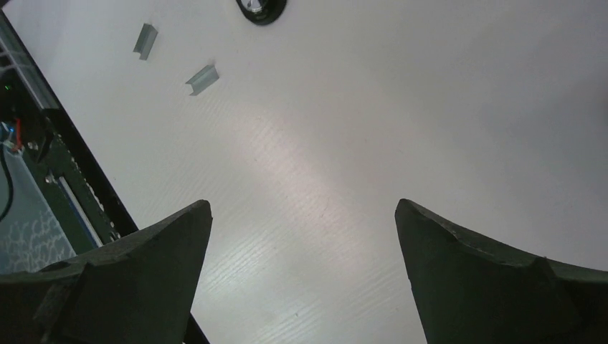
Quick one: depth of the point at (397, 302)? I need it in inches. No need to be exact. 9 inches.
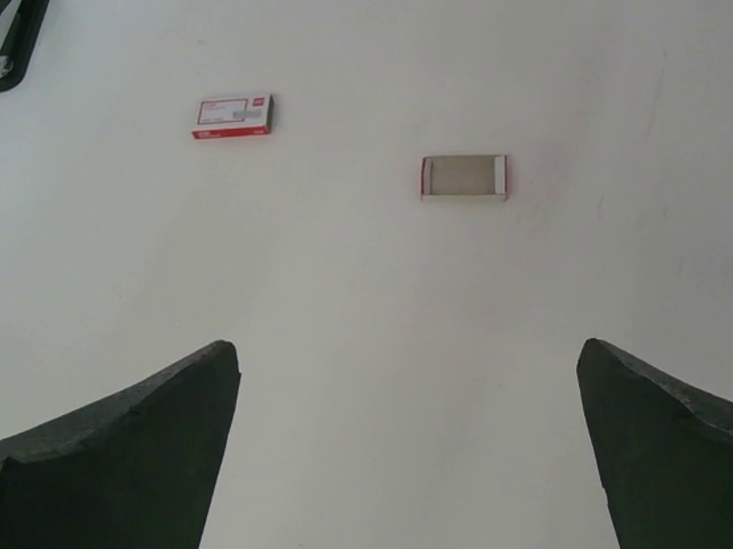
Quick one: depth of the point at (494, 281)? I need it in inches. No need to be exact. 16 inches.
